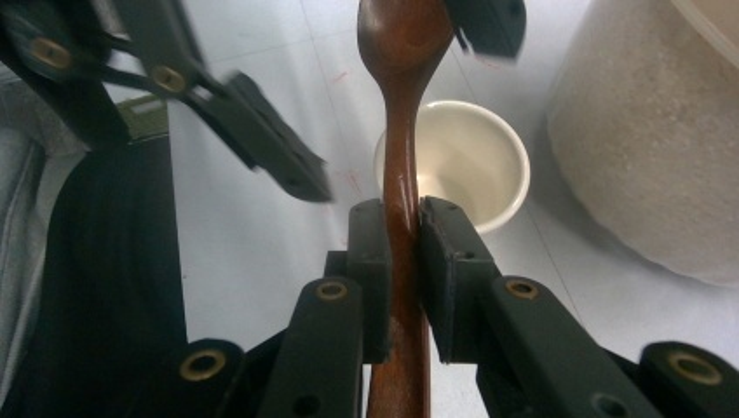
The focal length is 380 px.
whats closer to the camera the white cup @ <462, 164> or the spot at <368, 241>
The spot at <368, 241>
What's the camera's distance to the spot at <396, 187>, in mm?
98 millimetres
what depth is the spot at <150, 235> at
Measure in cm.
29.7 centimetres
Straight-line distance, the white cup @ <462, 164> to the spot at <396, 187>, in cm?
10.4 centimetres
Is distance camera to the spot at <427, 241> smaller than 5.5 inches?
Yes
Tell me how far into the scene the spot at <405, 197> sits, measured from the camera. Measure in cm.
9.7 centimetres
